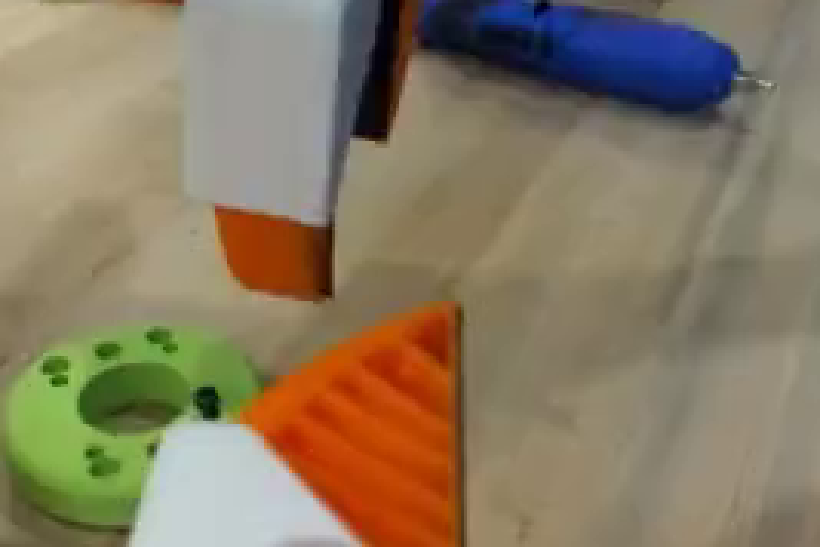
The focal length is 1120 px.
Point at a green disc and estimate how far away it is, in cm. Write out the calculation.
Position in the image: (124, 382)
Opposite edges: (26, 499), (191, 330)
Size in pixels = sqrt((191 - 26)^2 + (499 - 330)^2) = 236 px
True size: about 8.4 cm
Depth = focal length * true size / size in pixels = 1120 * 8.4 / 236 = 39.9 cm
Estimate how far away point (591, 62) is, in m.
0.629
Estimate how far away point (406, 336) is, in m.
0.175
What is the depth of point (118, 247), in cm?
49.5
